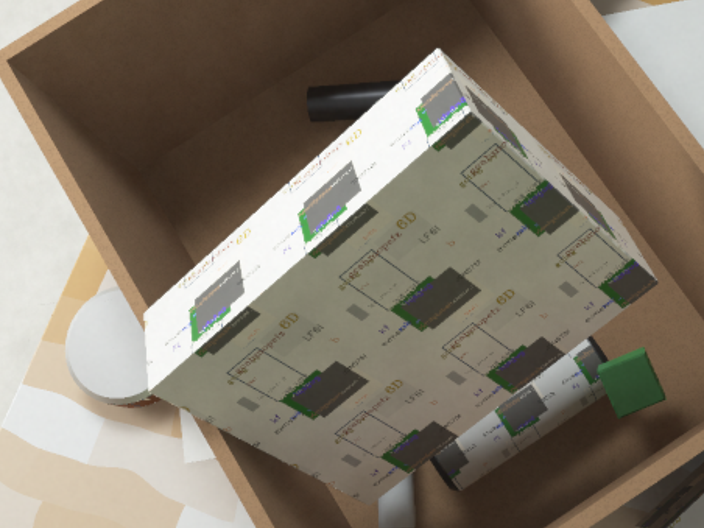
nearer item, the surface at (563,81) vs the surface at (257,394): The surface at (257,394).
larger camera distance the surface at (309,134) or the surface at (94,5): The surface at (309,134).
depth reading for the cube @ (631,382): 68.0 cm.
